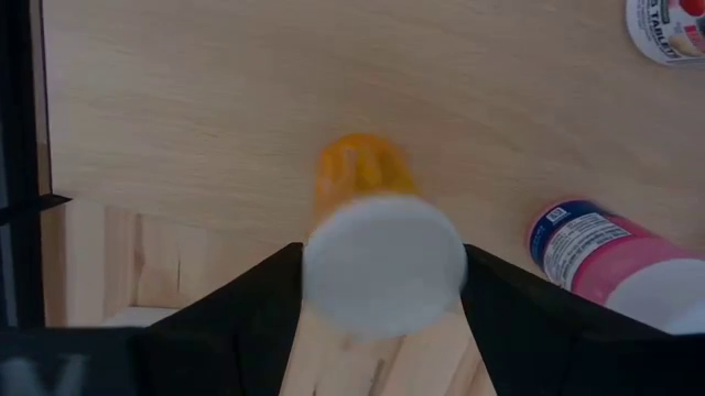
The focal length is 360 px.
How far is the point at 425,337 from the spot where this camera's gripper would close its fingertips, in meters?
0.16

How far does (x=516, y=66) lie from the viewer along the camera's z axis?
14.2 centimetres

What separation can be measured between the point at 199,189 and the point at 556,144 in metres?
0.16

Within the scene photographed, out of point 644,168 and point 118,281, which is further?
point 118,281

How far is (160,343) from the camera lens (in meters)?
0.04

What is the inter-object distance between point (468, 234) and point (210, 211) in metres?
0.12

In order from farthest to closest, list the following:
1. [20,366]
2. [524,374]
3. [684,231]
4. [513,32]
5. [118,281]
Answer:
[118,281], [684,231], [513,32], [524,374], [20,366]

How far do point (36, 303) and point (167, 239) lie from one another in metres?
0.11

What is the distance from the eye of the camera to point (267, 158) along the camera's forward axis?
16.1 centimetres

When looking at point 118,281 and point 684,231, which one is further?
point 118,281

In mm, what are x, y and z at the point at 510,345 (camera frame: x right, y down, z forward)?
(35, 32, 79)

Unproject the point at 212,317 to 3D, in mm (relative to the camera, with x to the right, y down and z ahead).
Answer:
(-25, 20, 61)

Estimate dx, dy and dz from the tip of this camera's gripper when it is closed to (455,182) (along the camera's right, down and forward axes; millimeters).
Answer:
(35, -28, 50)

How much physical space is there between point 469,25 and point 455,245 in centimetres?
9.3

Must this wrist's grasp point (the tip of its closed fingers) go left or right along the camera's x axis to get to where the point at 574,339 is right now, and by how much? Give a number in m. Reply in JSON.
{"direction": "right", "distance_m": 0.027}

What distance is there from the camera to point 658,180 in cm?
15.4

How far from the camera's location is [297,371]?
0.26 metres

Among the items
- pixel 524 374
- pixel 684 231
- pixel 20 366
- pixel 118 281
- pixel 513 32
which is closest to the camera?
pixel 20 366

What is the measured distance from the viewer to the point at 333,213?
10.0cm

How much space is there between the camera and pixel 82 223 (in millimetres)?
228

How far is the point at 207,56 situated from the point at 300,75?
0.04 metres

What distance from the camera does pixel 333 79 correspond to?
0.15m

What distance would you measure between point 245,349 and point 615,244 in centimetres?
11.8

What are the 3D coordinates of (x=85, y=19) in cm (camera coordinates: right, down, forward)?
(-11.1, -7.5, 14.6)

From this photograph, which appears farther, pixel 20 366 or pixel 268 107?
pixel 268 107

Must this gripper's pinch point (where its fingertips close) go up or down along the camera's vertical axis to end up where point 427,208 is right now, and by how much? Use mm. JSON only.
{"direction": "up", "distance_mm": 17}

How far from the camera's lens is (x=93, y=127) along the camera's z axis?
16.0 cm
